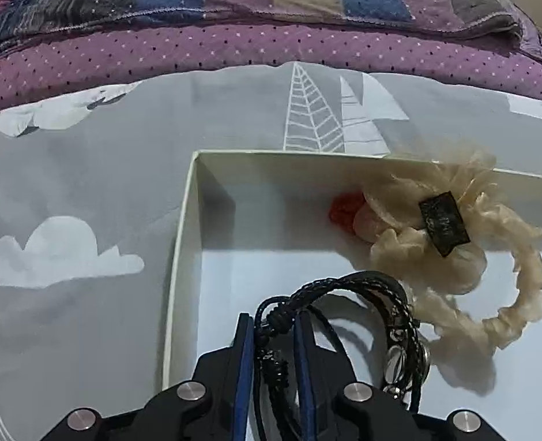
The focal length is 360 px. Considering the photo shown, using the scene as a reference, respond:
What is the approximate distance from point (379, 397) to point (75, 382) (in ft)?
0.369

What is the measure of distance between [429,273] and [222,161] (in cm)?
9.2

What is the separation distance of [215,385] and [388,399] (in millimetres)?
41

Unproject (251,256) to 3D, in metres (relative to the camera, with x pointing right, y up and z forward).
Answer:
(-0.008, -0.015, 0.145)

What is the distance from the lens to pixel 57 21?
0.690 meters

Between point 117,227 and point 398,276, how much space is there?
0.120 meters

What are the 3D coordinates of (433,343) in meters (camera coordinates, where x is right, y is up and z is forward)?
(0.067, -0.050, 0.130)

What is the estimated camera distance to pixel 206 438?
2.49 inches

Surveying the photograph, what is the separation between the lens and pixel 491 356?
126 mm

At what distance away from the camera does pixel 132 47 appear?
0.686 meters

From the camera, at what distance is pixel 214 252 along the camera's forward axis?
5.70 inches

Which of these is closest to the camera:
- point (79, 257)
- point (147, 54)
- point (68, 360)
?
point (68, 360)

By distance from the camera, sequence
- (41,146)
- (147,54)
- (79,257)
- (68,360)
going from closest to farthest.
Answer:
(68,360) < (79,257) < (41,146) < (147,54)

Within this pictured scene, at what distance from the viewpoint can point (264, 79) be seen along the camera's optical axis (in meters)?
0.200

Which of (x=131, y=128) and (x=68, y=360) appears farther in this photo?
(x=131, y=128)

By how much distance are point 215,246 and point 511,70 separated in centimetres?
96.5

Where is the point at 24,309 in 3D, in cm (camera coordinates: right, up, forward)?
(-10.8, -3.7, 12.5)

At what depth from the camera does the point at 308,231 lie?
151 millimetres

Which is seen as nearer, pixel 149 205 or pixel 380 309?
pixel 380 309

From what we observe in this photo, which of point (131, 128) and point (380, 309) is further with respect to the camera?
point (131, 128)

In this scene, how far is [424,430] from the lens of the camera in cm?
6.4

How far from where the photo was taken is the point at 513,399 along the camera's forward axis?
116 mm
